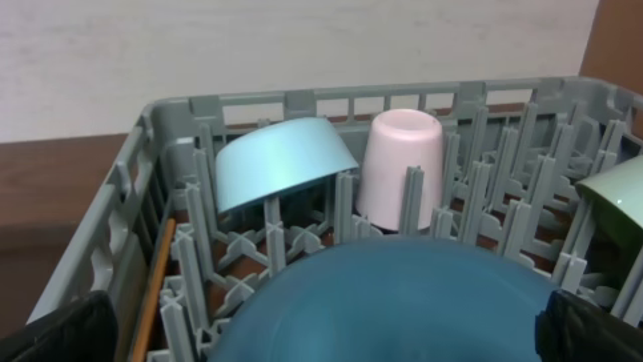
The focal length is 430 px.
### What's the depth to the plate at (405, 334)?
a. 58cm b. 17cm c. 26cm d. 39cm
b

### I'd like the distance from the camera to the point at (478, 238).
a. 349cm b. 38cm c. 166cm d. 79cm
b

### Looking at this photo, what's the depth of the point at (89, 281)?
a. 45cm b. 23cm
b

